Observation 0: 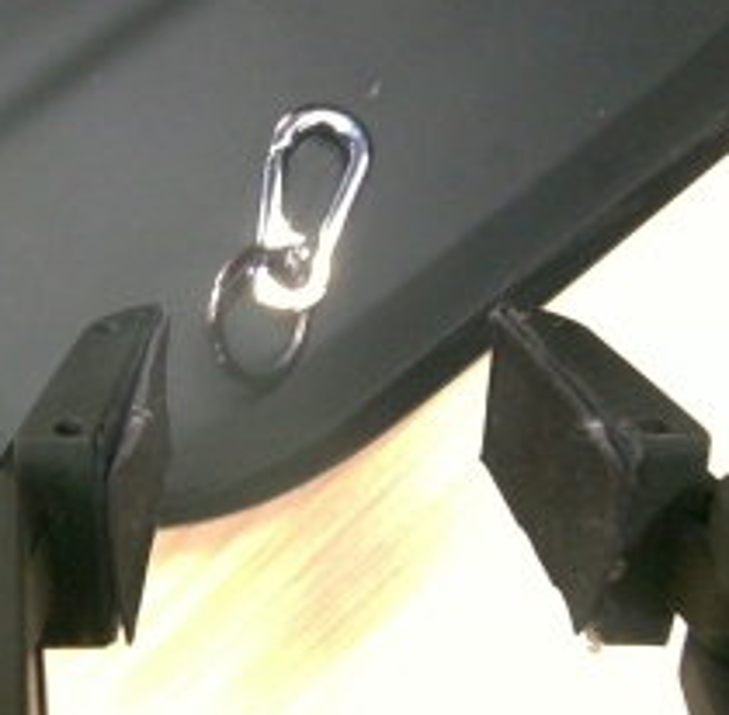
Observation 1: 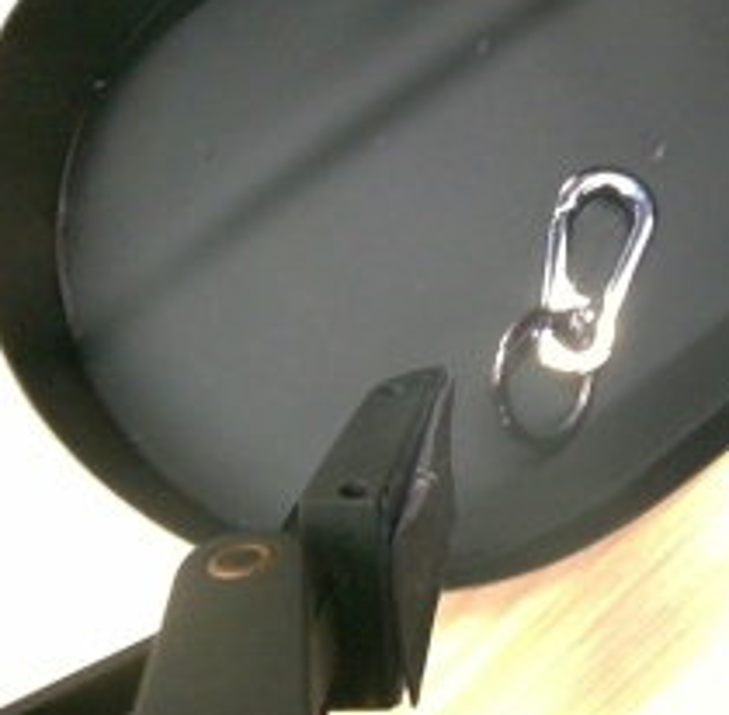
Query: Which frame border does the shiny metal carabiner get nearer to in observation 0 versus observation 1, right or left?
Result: Left
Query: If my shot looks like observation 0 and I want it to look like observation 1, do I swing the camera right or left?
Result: Left
